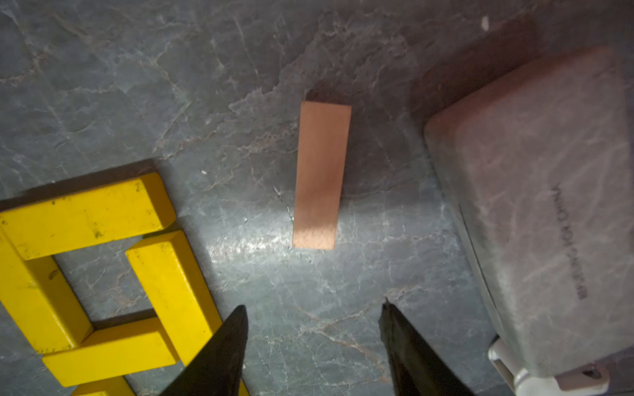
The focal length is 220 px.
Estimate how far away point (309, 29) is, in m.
0.11
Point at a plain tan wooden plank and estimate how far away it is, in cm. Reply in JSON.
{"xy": [324, 120], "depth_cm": 11.2}
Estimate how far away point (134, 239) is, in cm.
14.8
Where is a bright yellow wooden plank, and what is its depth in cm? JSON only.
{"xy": [124, 209], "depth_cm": 12.6}
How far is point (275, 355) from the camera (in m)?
0.18
